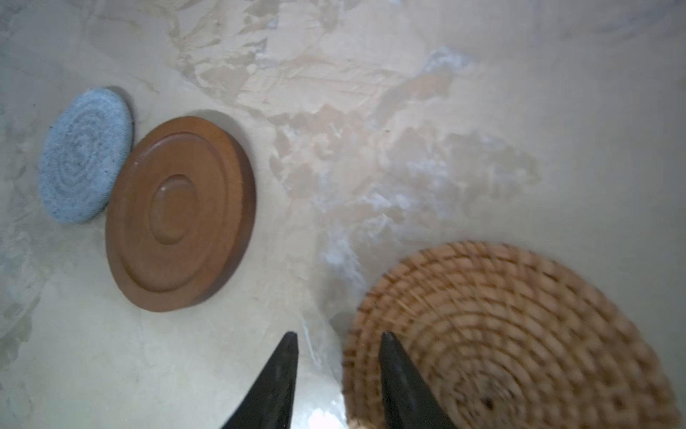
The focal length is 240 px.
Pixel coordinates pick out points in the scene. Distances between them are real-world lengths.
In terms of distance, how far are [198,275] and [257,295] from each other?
34 mm

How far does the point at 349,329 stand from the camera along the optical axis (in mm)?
110

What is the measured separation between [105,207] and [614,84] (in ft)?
0.979

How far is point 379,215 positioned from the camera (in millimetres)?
114

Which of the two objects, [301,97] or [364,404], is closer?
[364,404]

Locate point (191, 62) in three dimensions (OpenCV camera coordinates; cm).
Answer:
(-10.6, -10.0, 17.4)

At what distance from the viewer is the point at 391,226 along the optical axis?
112 mm

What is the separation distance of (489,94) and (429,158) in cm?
3.6

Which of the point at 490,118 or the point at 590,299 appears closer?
the point at 590,299

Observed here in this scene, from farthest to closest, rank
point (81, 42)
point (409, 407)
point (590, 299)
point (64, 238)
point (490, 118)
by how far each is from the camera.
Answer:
point (81, 42)
point (64, 238)
point (490, 118)
point (590, 299)
point (409, 407)

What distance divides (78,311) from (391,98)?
0.822ft

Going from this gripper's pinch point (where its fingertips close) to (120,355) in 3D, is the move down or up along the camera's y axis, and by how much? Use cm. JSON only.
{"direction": "down", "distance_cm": 3.6}

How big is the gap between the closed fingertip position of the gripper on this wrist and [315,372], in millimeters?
29

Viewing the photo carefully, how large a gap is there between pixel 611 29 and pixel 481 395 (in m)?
0.143

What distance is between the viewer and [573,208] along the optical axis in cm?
9.2

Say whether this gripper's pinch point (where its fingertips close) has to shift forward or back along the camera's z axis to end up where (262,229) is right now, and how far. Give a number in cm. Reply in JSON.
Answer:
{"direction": "forward", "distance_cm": 4.0}

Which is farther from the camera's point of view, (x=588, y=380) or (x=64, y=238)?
(x=64, y=238)

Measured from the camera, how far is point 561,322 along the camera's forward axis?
0.085 meters

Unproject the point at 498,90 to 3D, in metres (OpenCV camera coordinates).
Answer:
(0.070, -0.050, 0.106)

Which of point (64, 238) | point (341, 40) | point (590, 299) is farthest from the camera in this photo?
point (64, 238)

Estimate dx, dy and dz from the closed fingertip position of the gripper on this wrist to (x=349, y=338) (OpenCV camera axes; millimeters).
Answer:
(6, 2, 11)

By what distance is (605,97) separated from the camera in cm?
9.4

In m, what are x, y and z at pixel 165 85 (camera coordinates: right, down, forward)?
(-0.129, -0.087, 0.179)

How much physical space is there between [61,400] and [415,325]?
9.60 inches

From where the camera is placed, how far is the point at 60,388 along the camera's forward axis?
0.550 feet

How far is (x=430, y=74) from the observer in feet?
0.383

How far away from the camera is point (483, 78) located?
0.357ft
